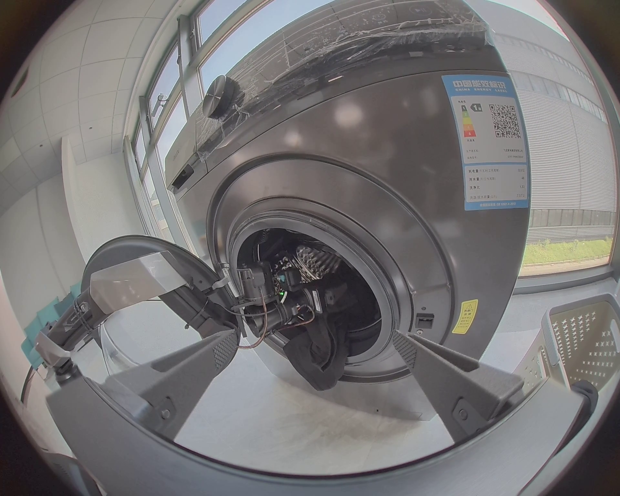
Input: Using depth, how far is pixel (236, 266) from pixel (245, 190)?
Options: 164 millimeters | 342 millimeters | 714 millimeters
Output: 164 millimeters
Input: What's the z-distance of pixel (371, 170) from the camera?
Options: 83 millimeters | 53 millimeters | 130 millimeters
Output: 130 millimeters
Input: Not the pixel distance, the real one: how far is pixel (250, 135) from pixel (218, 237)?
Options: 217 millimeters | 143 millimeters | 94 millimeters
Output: 217 millimeters
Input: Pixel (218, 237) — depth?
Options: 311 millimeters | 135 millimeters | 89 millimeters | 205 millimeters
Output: 311 millimeters
